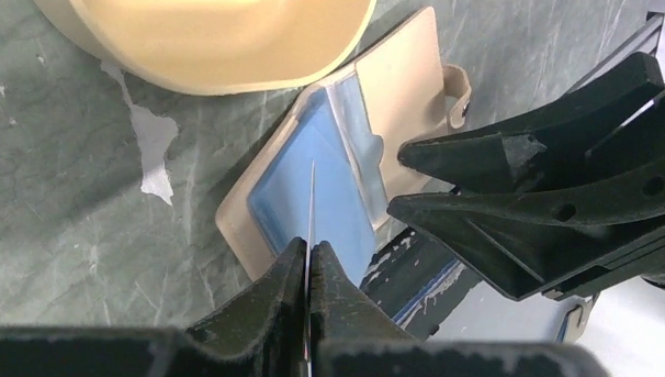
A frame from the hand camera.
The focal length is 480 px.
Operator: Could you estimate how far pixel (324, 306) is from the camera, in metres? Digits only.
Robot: 0.090
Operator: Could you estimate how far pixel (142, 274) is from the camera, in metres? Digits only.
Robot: 0.180
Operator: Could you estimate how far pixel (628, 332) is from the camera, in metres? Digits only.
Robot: 0.980
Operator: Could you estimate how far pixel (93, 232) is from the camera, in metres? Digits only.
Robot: 0.161
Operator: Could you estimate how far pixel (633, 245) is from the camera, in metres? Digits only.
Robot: 0.186
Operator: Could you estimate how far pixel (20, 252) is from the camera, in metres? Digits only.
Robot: 0.146
